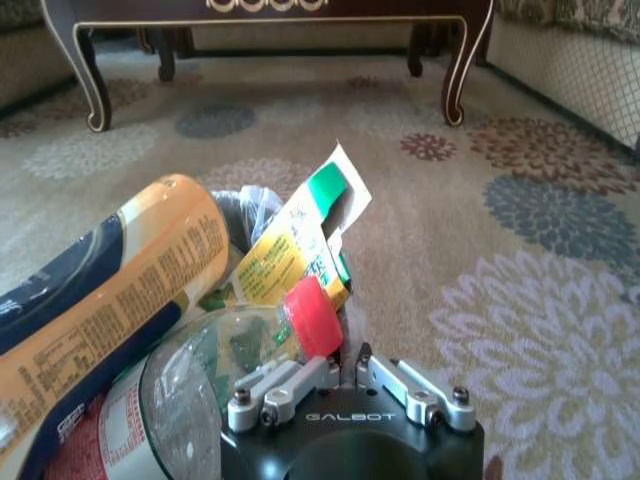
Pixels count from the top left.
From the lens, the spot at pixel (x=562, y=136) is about 129 centimetres away.
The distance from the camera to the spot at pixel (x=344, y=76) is 198 centimetres.
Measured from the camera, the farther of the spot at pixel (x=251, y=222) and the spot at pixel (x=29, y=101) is the spot at pixel (x=29, y=101).
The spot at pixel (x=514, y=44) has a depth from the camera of 171 centimetres.
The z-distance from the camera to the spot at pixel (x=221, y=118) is 151 centimetres.
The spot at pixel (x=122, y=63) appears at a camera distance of 233 centimetres.
